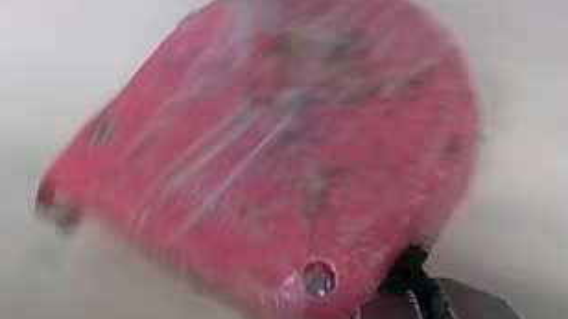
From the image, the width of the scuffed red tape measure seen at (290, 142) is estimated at 53 millimetres.
